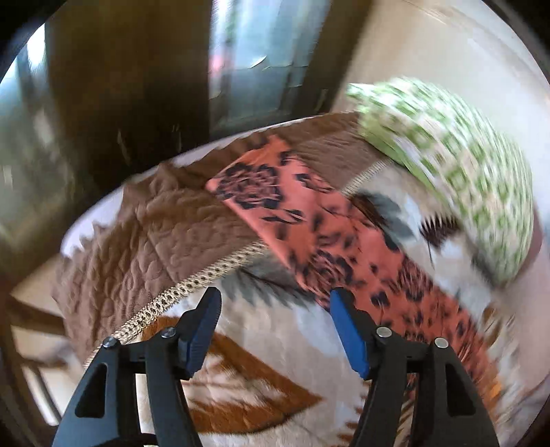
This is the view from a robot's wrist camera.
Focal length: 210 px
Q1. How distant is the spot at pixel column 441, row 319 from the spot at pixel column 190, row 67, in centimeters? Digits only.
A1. 73.7

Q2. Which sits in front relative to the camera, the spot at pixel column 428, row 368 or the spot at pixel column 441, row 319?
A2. spot at pixel column 428, row 368

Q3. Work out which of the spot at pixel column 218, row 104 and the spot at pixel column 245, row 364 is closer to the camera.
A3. spot at pixel column 245, row 364

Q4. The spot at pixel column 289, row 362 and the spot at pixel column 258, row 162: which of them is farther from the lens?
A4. spot at pixel column 258, row 162

